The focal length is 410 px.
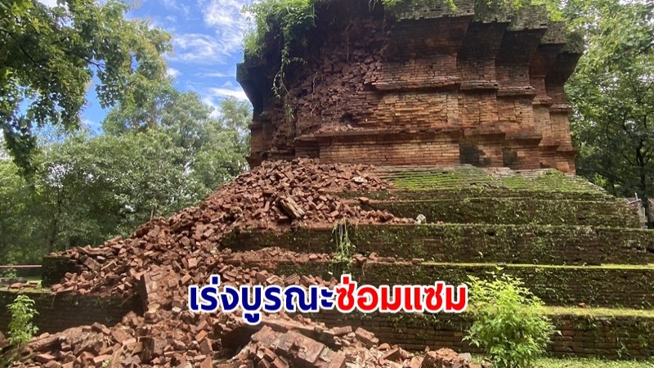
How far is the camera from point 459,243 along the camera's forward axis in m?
5.23

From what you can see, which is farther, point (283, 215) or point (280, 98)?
point (280, 98)

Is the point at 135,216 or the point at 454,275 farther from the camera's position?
the point at 135,216

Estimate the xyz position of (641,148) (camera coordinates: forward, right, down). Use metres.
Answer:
(16.11, 12.35, -1.40)

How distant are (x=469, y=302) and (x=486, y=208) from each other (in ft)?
5.36

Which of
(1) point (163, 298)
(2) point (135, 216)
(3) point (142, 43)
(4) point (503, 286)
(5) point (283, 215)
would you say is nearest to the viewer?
(4) point (503, 286)

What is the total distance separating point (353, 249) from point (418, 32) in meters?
4.43

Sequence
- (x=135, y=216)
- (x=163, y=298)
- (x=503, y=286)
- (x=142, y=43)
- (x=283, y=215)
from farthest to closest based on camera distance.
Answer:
(x=135, y=216) > (x=142, y=43) > (x=283, y=215) > (x=163, y=298) > (x=503, y=286)

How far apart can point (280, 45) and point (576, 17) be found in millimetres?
9813

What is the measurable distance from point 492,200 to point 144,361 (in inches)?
188

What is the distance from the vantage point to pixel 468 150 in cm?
774

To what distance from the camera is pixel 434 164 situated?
7320 millimetres

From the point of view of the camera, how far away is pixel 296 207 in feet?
19.5

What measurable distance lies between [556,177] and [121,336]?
694 cm

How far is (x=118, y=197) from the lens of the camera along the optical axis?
15.4 metres

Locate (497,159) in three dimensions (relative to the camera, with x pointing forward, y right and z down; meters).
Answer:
(7.66, 3.19, -0.45)

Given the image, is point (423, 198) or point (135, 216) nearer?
point (423, 198)

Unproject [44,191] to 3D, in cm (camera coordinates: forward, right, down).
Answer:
(1556, -1072, 29)

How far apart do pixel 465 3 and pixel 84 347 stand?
25.6 feet

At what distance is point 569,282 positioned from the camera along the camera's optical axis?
15.1 ft

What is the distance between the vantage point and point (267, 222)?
19.6ft

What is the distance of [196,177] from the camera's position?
1755 cm

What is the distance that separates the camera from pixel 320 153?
7.77 m
